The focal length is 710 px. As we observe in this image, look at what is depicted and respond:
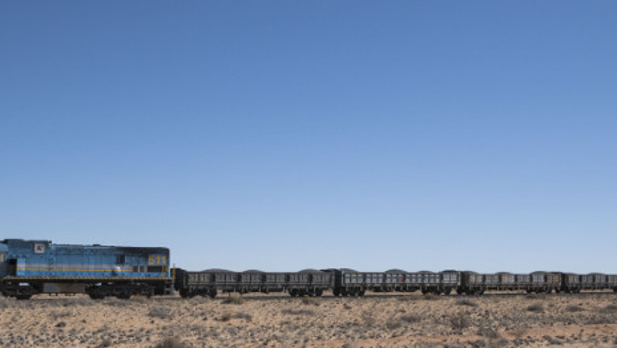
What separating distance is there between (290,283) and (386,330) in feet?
84.7

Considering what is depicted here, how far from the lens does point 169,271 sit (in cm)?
5151

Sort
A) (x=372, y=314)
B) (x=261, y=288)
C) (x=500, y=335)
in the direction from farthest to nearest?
(x=261, y=288)
(x=372, y=314)
(x=500, y=335)

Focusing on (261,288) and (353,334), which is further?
(261,288)

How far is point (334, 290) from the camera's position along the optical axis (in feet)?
207

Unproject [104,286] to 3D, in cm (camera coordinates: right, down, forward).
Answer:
(-1374, 758, 4788)

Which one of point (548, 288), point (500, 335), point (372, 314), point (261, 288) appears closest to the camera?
point (500, 335)

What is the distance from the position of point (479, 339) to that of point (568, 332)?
5442 mm

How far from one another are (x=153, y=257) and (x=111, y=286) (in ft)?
13.1

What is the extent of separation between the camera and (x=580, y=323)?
125ft

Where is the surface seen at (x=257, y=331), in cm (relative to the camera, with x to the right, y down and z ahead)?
(-244, 753, 3387)

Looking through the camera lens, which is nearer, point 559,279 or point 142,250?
point 142,250

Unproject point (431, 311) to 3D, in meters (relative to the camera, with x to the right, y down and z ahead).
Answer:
(7.92, 8.87, 45.67)

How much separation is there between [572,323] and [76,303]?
2726 cm

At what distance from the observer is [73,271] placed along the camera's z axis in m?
46.9

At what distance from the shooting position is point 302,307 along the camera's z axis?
45210mm

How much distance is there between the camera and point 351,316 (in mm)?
41794

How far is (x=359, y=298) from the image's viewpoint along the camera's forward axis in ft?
181

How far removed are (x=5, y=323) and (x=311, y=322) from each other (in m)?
15.1

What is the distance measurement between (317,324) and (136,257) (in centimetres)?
1807

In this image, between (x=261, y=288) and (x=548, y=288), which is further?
(x=548, y=288)

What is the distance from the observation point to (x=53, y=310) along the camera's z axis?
3602 centimetres

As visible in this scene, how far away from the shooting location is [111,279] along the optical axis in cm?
4817
